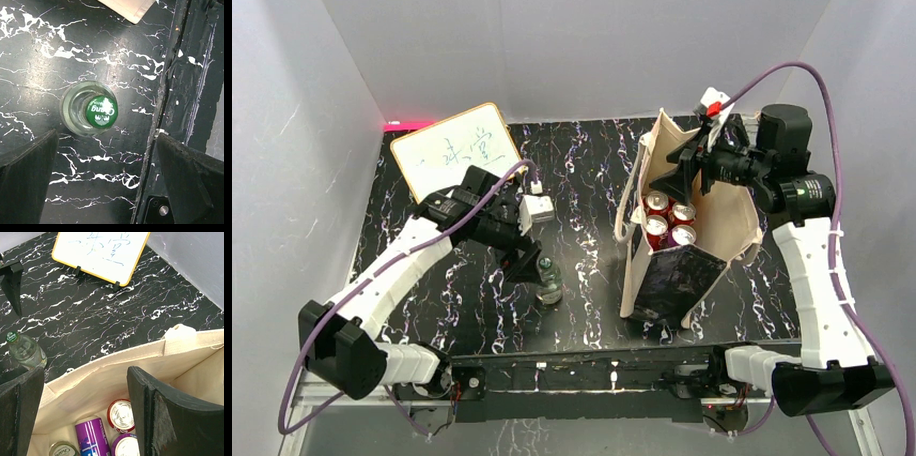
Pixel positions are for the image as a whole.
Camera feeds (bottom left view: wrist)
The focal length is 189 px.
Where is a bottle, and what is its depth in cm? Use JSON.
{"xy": [26, 351], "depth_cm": 42.3}
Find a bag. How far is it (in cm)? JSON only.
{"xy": [191, 370], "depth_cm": 34.6}
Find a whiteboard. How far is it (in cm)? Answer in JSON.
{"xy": [101, 251], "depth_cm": 61.1}
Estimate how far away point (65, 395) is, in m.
0.235
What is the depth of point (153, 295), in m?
0.617
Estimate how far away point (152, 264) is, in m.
0.674
